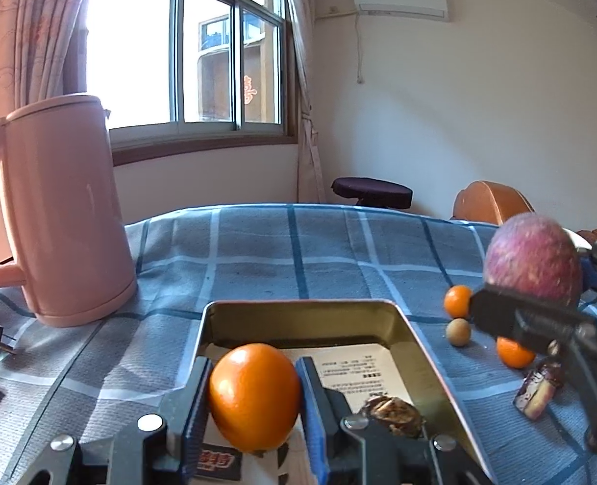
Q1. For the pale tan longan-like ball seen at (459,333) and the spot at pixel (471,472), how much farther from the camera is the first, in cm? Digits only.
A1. 19.5

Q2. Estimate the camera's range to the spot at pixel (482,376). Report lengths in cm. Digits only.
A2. 20.7

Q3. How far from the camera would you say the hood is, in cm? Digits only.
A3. Not in the image.

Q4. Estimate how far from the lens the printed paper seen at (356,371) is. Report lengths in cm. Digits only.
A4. 21.3

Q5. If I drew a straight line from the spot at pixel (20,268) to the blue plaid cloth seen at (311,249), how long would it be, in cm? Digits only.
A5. 33.6

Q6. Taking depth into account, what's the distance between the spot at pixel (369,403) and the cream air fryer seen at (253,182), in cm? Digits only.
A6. Cream air fryer not found.

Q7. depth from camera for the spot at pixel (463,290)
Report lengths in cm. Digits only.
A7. 29.6

